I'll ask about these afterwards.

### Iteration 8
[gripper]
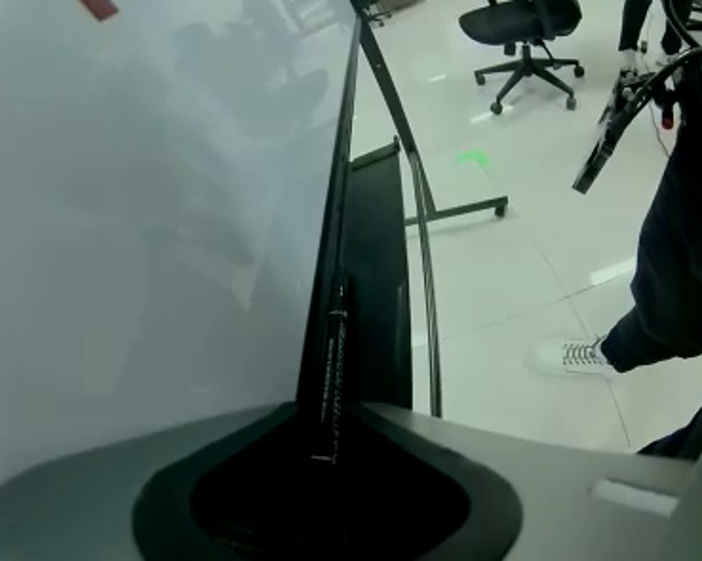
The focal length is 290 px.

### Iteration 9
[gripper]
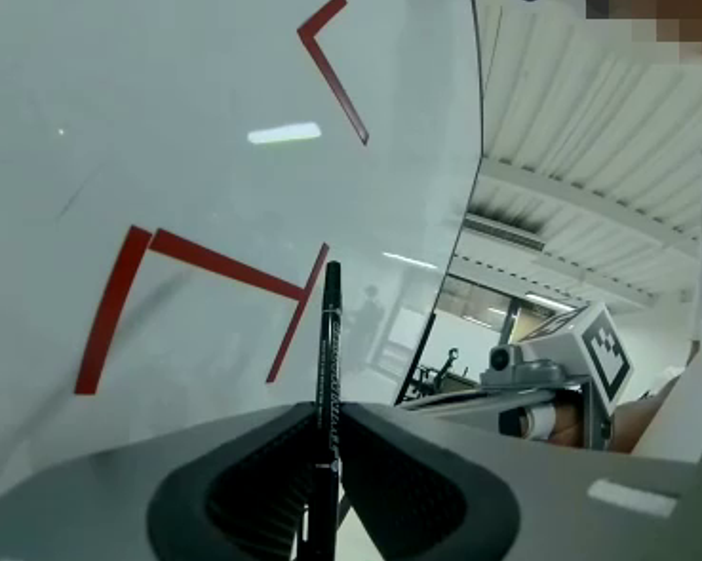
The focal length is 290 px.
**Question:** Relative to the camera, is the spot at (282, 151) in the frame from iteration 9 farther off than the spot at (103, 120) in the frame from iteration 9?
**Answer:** yep

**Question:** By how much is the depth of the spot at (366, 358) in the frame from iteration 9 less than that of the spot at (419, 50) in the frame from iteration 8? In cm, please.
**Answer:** 192.1 cm

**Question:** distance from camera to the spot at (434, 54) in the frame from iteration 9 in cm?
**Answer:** 31.6 cm

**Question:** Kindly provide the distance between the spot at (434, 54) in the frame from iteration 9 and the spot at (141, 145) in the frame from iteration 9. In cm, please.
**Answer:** 39.0 cm

